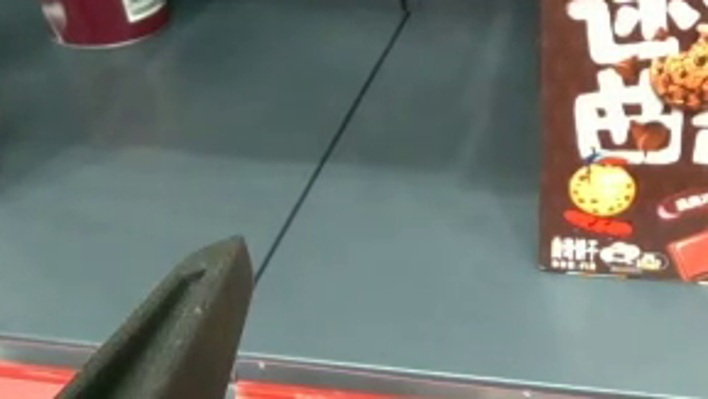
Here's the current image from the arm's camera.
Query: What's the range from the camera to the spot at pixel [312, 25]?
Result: It's about 46.0 cm away.
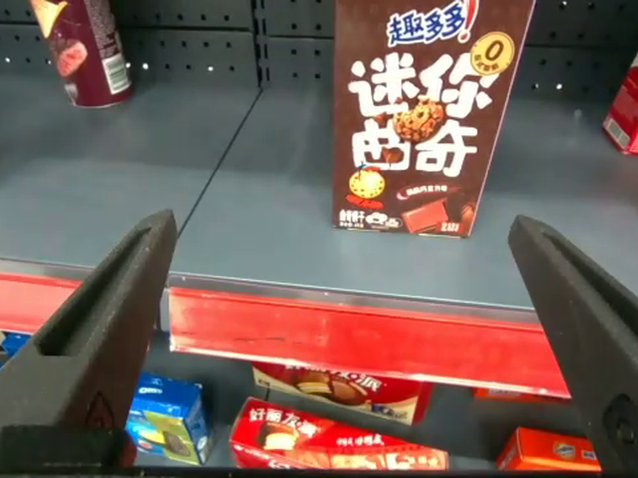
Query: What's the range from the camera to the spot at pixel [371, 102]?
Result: It's about 22.0 cm away.
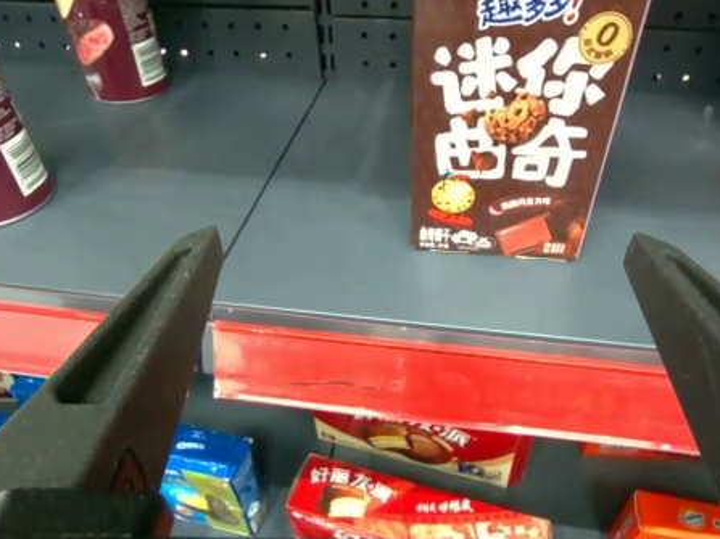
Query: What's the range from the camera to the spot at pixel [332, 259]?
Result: It's about 27.9 cm away.
